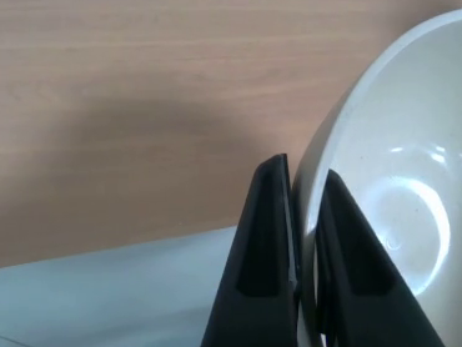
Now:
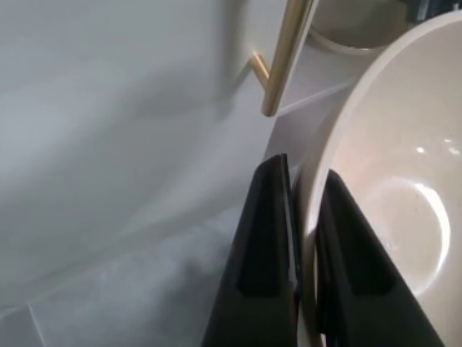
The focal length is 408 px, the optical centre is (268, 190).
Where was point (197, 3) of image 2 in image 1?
hidden
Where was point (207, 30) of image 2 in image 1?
hidden
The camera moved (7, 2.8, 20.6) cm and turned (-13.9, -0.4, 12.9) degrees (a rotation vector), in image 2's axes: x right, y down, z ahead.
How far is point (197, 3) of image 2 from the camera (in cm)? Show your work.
Match in image 1: hidden, so can't triangulate
Depth by eye: about 18.5 cm
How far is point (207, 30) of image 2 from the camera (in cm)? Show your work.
Match in image 1: hidden, so can't triangulate
Depth by eye: about 20.9 cm
